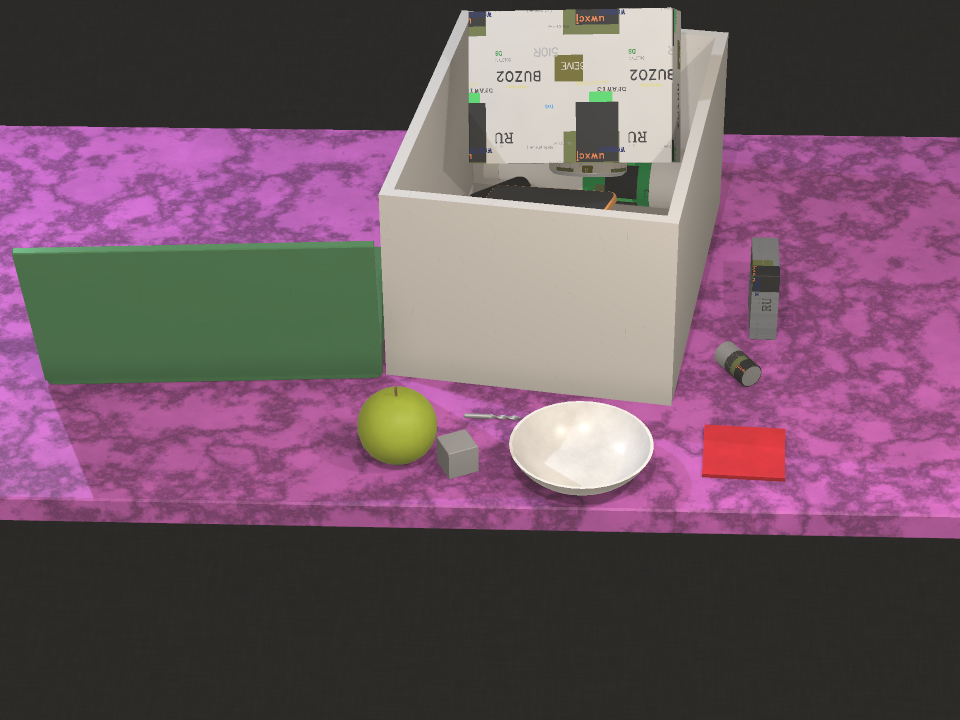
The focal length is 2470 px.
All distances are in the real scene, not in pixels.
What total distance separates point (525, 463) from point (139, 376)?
0.429 meters

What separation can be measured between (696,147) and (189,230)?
62.9cm

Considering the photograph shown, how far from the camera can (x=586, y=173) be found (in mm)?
2681

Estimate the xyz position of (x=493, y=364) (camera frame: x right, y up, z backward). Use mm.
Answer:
(14, -5, -2547)

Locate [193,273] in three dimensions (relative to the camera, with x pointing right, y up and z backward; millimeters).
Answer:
(-281, 85, -2423)

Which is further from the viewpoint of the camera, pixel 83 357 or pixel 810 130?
pixel 810 130

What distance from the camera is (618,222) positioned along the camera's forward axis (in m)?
2.417

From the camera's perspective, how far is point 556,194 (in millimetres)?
2686

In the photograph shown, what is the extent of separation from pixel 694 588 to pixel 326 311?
1204 mm

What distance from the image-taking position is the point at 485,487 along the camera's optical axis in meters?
2.426

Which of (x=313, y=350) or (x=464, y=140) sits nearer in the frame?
(x=313, y=350)

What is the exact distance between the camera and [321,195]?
287.5 cm

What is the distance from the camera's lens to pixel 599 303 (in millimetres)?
2477

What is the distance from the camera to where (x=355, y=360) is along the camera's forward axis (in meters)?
2.551

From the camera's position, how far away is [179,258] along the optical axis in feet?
7.884

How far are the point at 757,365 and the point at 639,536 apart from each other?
1.108 metres

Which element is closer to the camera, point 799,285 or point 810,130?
point 799,285
